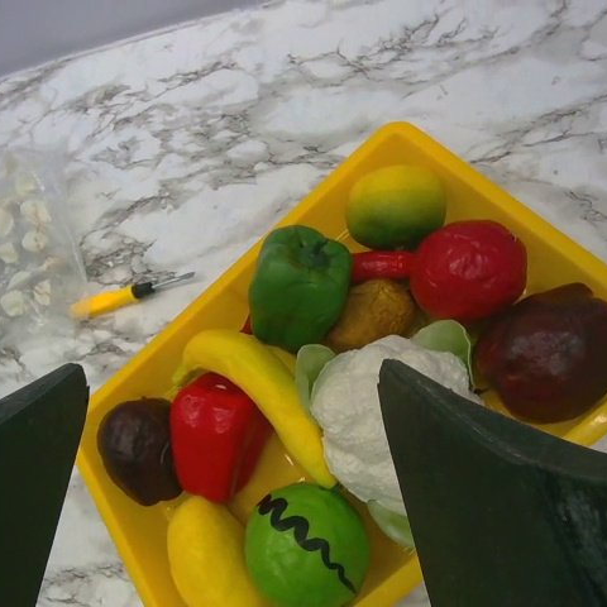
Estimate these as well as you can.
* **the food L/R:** Right
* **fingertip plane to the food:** 5.6 inches
